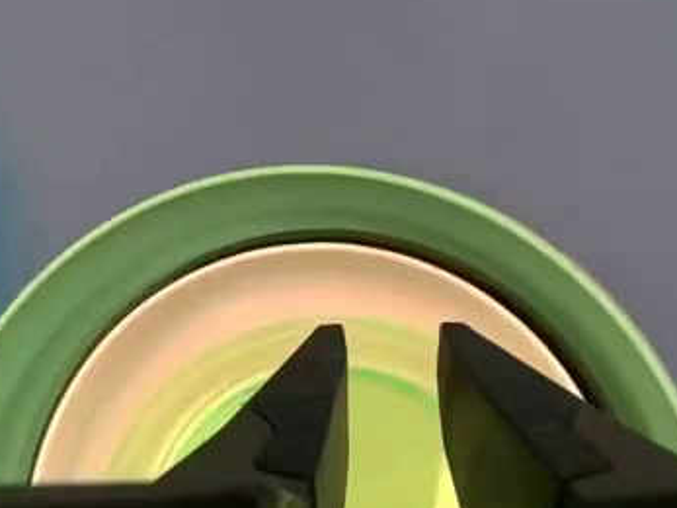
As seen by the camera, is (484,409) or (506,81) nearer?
(484,409)

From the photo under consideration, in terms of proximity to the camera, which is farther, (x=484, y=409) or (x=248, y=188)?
(x=248, y=188)

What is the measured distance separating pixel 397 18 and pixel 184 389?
0.165m

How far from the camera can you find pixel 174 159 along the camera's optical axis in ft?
0.842

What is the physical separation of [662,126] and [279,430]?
0.728ft

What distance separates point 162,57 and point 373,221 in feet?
0.406

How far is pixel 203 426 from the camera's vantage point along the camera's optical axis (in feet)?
0.703

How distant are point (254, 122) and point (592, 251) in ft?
0.457

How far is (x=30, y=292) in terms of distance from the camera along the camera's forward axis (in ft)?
0.697

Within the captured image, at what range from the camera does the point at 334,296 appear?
208 millimetres

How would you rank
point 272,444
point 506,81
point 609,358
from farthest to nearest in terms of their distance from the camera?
point 506,81 > point 609,358 > point 272,444

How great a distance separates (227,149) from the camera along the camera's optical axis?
0.255m

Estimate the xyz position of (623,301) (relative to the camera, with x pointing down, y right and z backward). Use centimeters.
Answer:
(1.7, 10.3, -22.8)

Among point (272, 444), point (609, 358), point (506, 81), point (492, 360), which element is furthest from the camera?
point (506, 81)

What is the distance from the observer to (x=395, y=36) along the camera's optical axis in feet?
0.833

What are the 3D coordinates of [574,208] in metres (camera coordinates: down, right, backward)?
(-0.017, 0.088, -0.236)

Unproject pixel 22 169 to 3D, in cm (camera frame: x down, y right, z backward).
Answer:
(-3.6, -13.4, -26.4)

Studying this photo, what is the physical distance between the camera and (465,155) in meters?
0.243

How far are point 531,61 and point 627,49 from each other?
36mm

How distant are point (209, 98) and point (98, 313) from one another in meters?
0.098

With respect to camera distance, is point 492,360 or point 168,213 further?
point 168,213

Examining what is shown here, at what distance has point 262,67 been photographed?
0.258m

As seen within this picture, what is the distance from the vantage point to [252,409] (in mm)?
73
